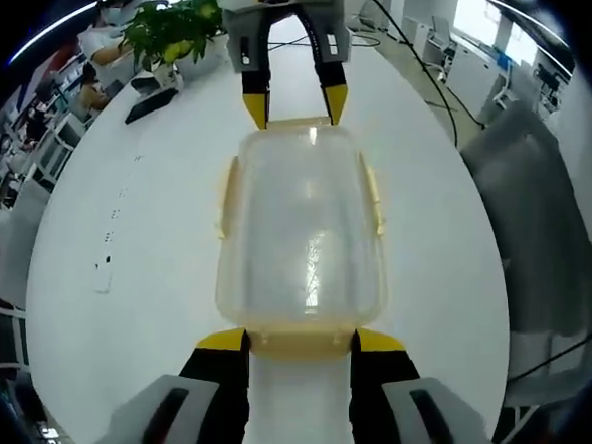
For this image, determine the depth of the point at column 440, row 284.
0.190 m
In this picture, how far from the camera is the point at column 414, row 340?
0.168 m
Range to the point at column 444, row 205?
0.234 m
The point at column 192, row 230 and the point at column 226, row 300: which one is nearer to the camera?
the point at column 226, row 300
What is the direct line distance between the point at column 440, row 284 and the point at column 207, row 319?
0.258 m
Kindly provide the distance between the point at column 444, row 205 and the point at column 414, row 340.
0.176 m
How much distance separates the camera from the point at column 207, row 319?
0.193 m
